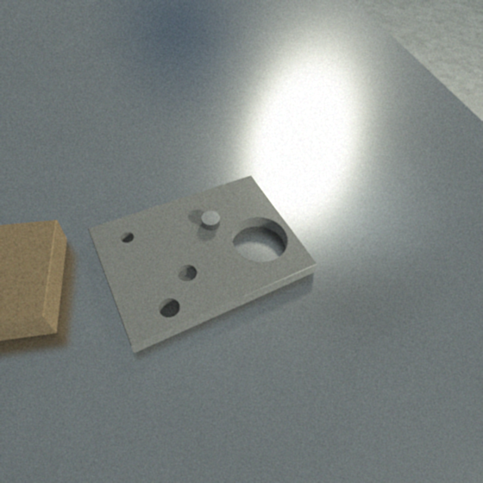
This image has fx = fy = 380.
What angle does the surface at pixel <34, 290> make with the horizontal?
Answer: 0 degrees
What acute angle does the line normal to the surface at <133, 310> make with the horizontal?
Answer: 90 degrees
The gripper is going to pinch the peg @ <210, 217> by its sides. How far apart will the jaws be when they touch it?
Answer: 1.4 centimeters
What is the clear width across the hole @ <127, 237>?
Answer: 1.0 centimeters
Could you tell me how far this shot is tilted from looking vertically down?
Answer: 36 degrees
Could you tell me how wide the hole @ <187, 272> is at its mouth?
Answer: 1.4 centimeters
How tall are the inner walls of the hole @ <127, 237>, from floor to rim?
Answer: 0.7 centimeters
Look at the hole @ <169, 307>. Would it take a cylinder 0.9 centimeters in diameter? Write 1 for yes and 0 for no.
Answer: 1
